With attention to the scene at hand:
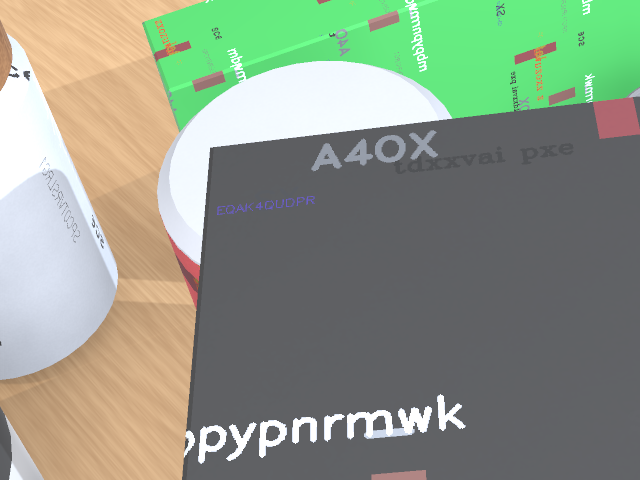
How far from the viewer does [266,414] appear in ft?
0.552

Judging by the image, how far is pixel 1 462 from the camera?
0.358 metres

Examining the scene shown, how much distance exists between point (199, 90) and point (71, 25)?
18.7cm

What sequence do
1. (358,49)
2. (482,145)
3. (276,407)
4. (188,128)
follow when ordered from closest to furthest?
(276,407)
(482,145)
(188,128)
(358,49)

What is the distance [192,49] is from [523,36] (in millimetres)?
100

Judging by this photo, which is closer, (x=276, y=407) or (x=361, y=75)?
(x=276, y=407)

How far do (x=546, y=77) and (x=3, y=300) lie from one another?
0.589ft

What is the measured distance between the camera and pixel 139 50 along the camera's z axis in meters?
0.536

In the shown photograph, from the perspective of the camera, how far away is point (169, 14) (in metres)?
0.406

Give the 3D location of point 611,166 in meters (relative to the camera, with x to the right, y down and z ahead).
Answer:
(0.040, -0.010, 0.186)

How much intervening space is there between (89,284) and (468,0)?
14.6 centimetres

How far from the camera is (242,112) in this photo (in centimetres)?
33.7

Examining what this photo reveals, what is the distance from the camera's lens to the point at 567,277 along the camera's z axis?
0.572 feet

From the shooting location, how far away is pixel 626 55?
1.408ft

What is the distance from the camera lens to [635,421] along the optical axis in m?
0.159

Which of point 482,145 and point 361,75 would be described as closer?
point 482,145

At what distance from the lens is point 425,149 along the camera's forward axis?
0.637 ft

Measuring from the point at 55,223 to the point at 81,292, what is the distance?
0.030 metres

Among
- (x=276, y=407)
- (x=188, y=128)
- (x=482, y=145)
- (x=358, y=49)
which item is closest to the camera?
(x=276, y=407)

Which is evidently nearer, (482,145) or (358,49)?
(482,145)

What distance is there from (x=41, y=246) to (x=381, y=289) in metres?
0.240

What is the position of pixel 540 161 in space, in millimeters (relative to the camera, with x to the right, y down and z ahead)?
(31, -11, 189)

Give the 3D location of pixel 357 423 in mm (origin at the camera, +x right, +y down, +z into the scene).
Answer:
(5, 22, 165)
